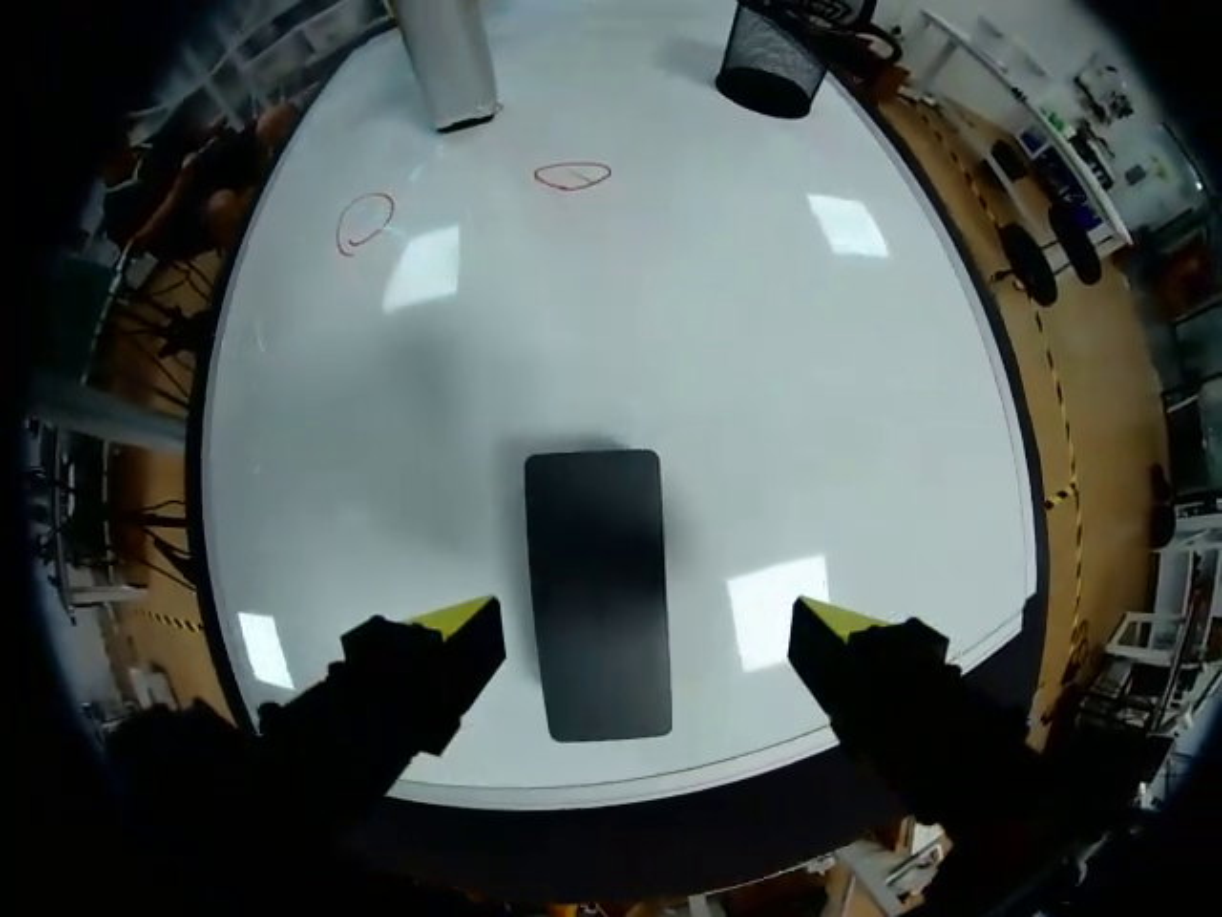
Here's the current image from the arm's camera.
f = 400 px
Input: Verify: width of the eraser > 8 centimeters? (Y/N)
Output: N
